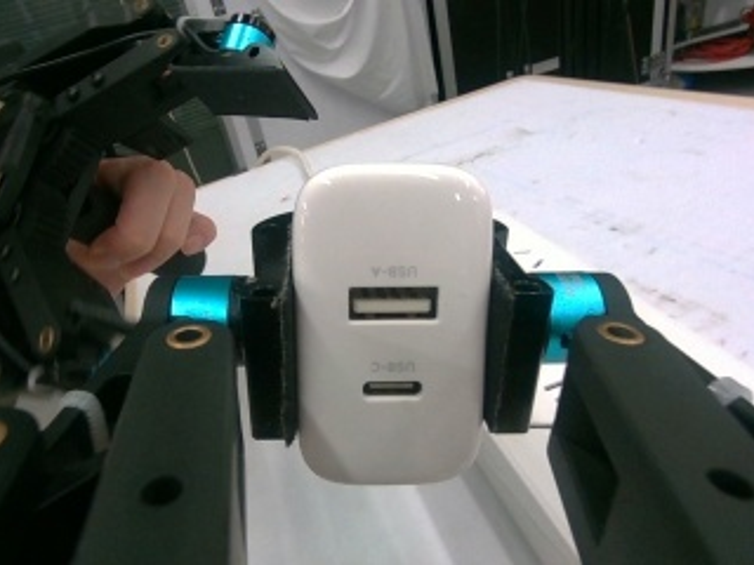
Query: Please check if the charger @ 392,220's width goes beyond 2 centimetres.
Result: yes
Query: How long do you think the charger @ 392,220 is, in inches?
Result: 2.3 inches
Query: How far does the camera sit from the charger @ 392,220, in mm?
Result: 88 millimetres
